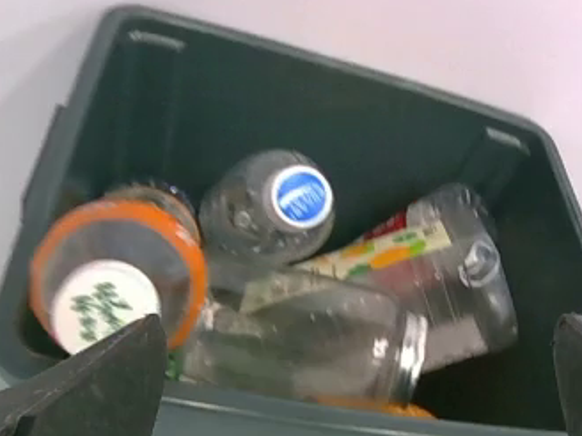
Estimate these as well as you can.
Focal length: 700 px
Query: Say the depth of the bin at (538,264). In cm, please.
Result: Close to 45.3 cm.
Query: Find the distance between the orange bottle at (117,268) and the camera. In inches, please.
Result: That's 8.7 in.
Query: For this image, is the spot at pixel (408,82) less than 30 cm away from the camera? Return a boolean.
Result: False
